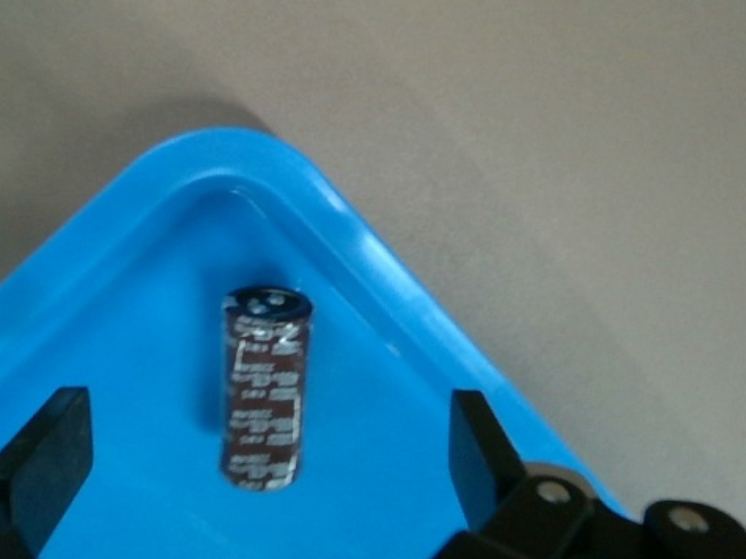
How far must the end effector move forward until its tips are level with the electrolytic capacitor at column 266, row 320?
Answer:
0.024 m.
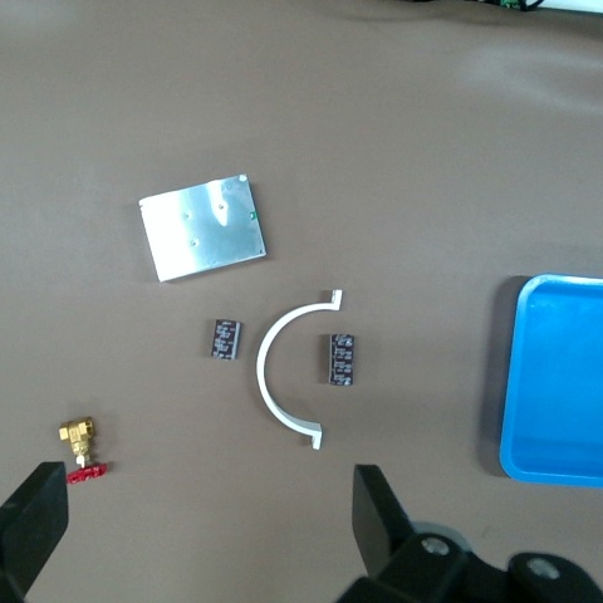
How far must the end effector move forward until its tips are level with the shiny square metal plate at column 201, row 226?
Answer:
0.421 m.
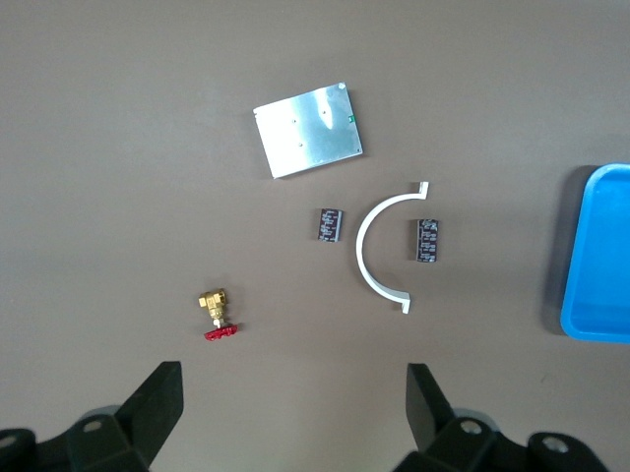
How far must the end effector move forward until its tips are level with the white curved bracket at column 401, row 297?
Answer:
0.409 m.
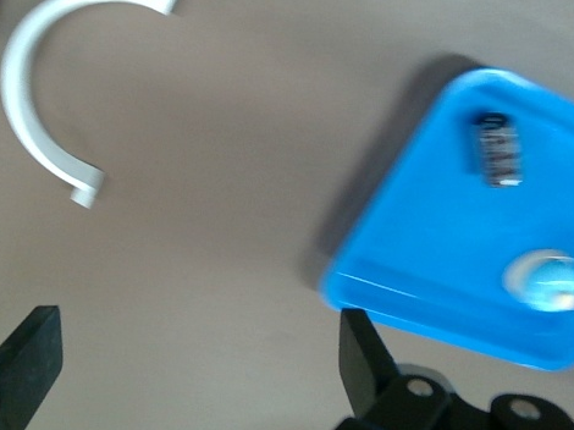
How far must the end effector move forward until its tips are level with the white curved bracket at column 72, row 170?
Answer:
0.229 m.
